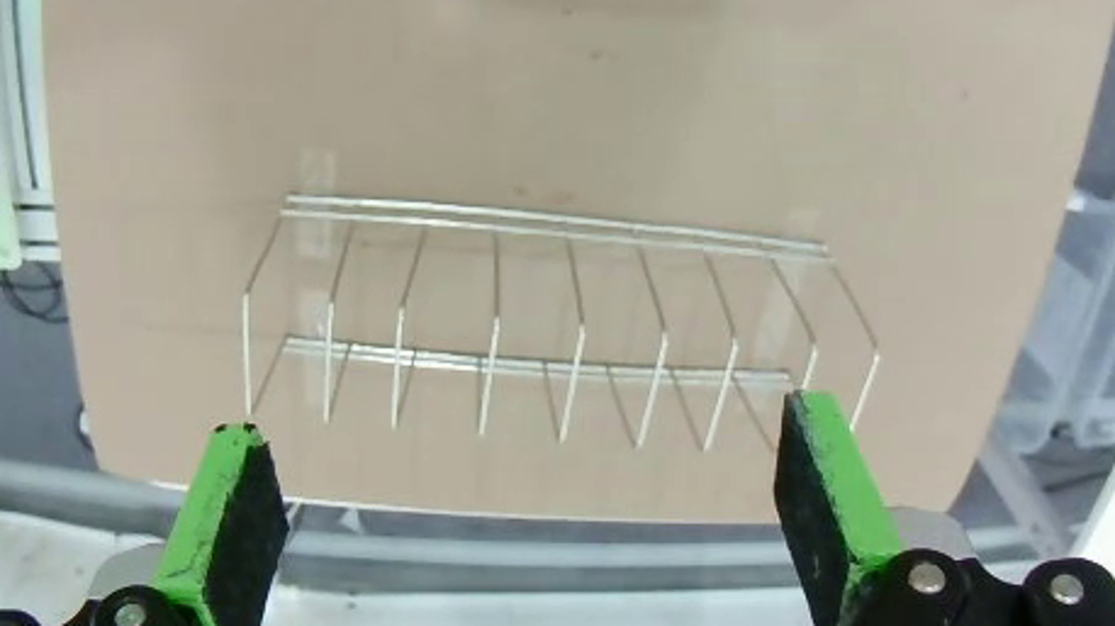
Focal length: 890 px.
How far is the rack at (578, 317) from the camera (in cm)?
53.3
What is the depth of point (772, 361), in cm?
51.8
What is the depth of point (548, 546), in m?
1.789
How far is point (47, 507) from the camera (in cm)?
164.8
